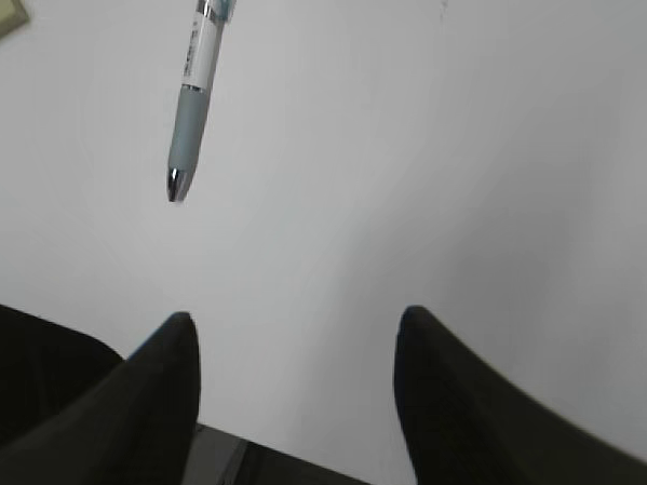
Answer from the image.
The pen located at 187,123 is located 157 millimetres from the end effector's fingertips.
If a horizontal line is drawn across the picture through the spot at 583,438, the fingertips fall above it.
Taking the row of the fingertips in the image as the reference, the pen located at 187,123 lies above it.
